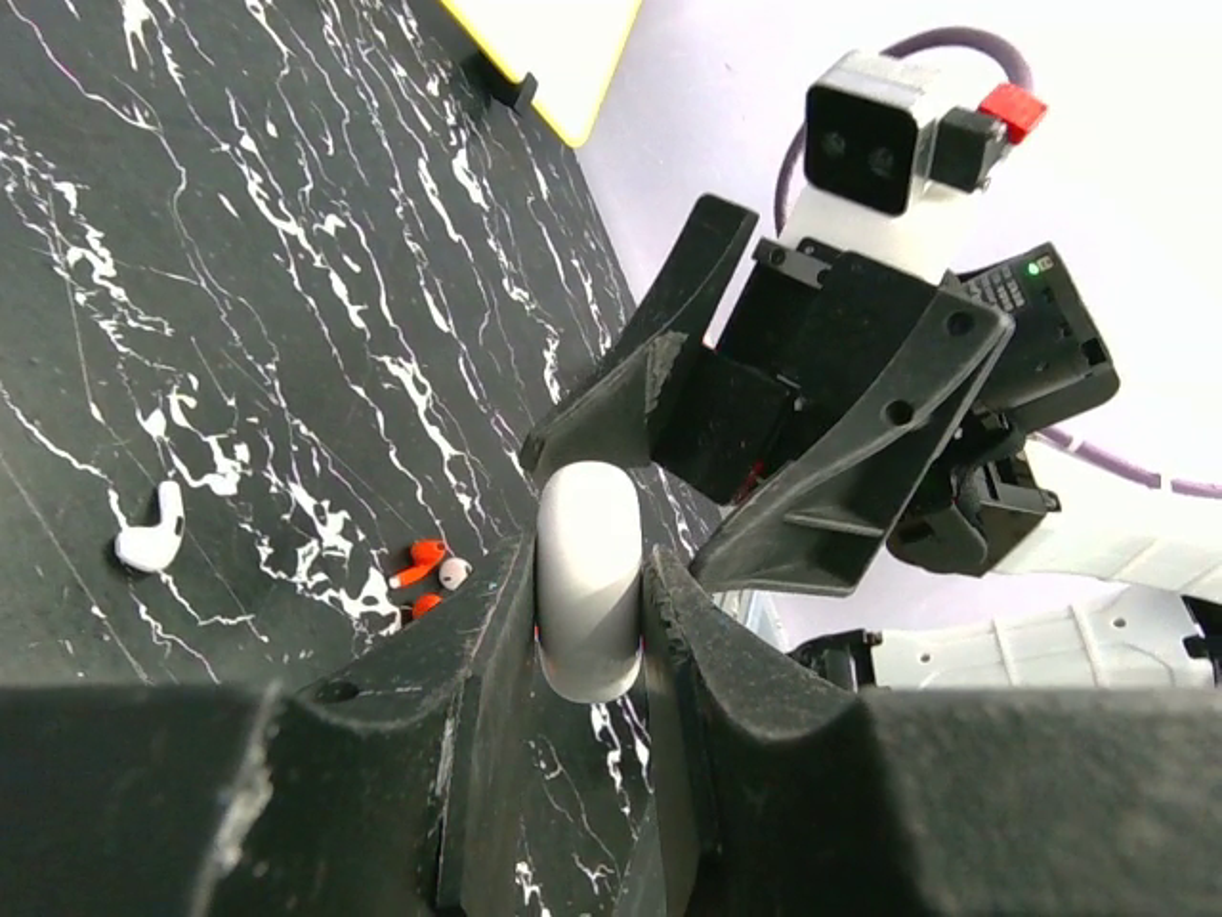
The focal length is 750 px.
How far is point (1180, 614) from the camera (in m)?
0.446
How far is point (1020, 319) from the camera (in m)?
0.285
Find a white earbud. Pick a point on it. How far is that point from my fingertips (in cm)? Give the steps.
Where the fingertips would meet: at (588, 559), depth ~ 14.9 cm
White earbud: at (146, 549), depth ~ 22.8 cm
Forward = object depth - fingertip depth = 22.8 - 14.9 = 7.9 cm
Right of the fingertips ~ -13.7 cm
Down from the fingertips ~ 0.7 cm
Total distance = sqrt(forward**2 + right**2 + down**2) = sqrt(7.9**2 + (-13.7)**2 + 0.7**2) = 15.8 cm
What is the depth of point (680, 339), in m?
0.263
